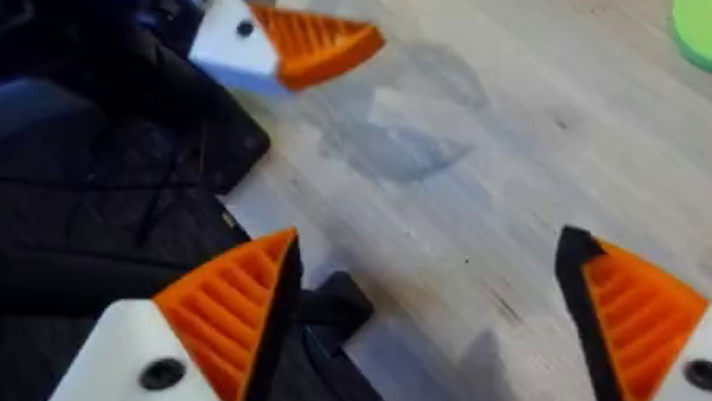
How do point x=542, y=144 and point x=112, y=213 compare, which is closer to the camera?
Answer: point x=542, y=144
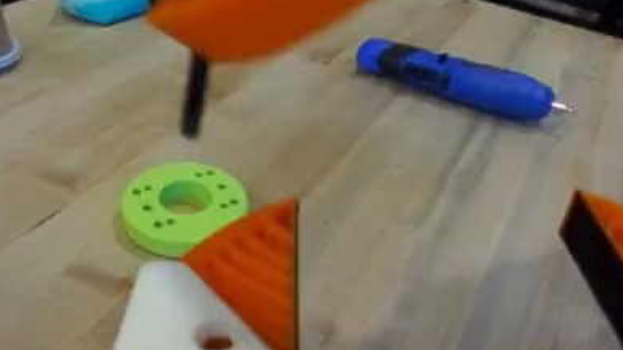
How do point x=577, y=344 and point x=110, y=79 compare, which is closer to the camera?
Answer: point x=577, y=344
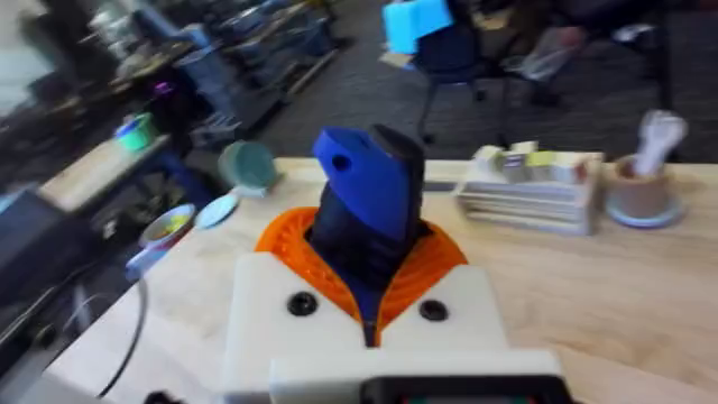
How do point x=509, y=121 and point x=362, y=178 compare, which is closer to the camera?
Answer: point x=362, y=178
